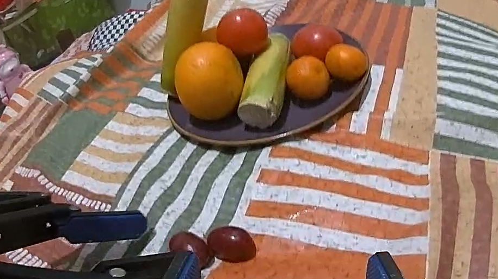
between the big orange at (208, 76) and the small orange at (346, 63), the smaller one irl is the small orange.
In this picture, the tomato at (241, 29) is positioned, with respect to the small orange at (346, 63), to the left.
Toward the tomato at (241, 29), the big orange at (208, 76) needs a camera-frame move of 1 inch to the right, 2 inches up and 1 inch forward.
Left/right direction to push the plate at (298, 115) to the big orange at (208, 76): left.
